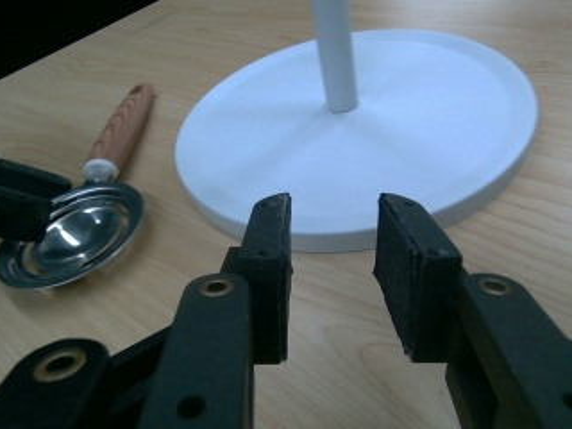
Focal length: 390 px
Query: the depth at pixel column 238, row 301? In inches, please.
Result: roughly 2.6 in
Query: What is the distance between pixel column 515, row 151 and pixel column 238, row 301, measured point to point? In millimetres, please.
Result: roughly 161 mm
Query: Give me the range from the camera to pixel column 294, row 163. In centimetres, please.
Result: roughly 20.5 cm
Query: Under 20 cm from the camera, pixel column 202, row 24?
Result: no
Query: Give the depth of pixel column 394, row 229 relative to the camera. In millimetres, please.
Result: roughly 88 mm
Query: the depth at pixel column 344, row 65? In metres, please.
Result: roughly 0.209 m
